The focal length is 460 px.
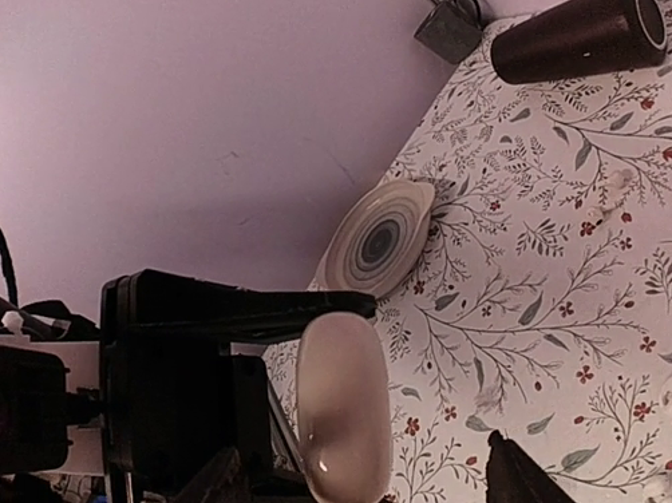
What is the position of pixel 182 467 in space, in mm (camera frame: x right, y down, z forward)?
(-54, 76, 143)

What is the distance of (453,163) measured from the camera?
1.914ft

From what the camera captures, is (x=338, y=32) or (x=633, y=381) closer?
(x=633, y=381)

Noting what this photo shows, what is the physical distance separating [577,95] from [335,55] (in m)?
0.401

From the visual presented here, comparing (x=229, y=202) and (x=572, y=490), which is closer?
(x=572, y=490)

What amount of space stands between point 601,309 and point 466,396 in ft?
0.470

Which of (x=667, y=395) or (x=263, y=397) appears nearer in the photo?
(x=263, y=397)

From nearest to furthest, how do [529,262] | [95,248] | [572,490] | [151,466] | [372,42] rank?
[151,466]
[572,490]
[529,262]
[95,248]
[372,42]

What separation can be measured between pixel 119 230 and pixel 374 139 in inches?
17.70

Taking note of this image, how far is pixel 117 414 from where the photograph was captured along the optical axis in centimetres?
14.3

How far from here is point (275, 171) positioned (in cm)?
72.8

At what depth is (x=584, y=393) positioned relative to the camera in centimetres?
29.9

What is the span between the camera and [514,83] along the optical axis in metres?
0.516

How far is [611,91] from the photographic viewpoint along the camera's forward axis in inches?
16.18

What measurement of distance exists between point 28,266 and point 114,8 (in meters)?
0.420

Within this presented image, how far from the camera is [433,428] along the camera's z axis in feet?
1.310

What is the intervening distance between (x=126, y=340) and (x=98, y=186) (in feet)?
1.906

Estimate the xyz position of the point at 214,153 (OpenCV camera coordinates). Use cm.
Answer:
(-18.9, -15.1, 68.3)

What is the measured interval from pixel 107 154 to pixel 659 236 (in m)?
0.697

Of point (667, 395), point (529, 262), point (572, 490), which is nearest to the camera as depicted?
point (667, 395)

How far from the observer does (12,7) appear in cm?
49.4

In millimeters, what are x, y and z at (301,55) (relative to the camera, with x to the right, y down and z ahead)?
(-57, -312, 684)

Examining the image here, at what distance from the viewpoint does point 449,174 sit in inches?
22.74
